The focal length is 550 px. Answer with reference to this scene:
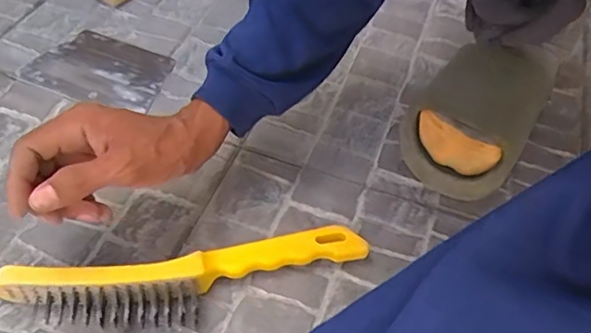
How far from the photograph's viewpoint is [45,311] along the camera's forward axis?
37.3 cm

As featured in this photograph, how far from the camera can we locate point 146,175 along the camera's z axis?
35.7cm

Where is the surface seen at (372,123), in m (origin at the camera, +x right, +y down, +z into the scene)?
(0.074, -0.042, 0.540)

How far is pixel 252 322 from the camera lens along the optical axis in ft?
1.279

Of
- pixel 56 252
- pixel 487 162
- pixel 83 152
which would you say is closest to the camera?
pixel 83 152

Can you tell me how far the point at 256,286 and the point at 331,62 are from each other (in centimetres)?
19.0

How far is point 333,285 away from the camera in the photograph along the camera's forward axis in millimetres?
417

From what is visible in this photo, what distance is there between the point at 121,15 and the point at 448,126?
385 millimetres

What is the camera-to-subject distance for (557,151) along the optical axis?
1.755 feet

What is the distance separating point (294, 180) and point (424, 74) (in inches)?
8.19

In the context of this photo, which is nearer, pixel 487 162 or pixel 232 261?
pixel 232 261

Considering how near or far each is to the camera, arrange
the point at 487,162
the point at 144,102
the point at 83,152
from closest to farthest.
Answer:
the point at 83,152 < the point at 487,162 < the point at 144,102

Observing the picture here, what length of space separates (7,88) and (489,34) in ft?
1.447

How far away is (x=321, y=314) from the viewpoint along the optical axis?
0.398 meters

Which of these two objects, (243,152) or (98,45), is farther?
(98,45)

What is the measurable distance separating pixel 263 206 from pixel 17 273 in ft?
0.626

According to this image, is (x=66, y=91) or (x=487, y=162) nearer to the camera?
(x=487, y=162)

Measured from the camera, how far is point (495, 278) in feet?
0.657

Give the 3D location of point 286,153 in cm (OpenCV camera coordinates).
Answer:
(-0.8, -1.2, 50.5)

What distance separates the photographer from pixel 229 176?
0.482m

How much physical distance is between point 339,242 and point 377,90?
21.1 centimetres

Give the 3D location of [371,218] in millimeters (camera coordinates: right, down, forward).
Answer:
(63, 43, 462)

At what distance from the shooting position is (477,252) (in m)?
0.210
